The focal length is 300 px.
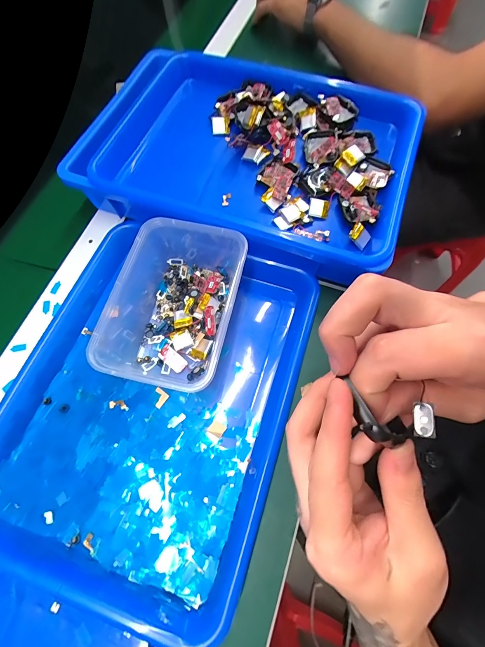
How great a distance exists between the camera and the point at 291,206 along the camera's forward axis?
316 mm

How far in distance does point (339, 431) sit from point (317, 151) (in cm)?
33.0

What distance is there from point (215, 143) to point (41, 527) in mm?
434

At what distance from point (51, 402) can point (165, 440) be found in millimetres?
122

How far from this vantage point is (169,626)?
21.6 cm

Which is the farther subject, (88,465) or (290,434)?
(88,465)

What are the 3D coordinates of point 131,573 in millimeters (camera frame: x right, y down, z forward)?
(-89, 201, 240)

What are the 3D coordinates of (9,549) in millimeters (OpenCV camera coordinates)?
(-182, 177, 234)

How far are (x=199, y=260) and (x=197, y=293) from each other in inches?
2.03

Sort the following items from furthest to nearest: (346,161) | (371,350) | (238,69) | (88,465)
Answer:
(238,69), (346,161), (88,465), (371,350)

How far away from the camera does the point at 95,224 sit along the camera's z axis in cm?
38.4

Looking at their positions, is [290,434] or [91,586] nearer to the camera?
[290,434]

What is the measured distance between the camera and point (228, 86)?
397 mm

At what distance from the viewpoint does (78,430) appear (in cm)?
28.3

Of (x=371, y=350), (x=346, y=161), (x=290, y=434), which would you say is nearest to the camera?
(x=371, y=350)

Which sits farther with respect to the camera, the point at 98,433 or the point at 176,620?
the point at 98,433

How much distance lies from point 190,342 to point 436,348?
0.741 feet

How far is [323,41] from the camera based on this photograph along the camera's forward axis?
474 mm

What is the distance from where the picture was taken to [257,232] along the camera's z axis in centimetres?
29.5

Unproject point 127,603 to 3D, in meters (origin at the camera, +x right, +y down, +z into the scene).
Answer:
(-0.086, 0.209, 0.223)

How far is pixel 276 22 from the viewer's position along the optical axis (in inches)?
20.58

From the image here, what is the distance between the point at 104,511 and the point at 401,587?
0.743ft

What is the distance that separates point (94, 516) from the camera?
25.3cm
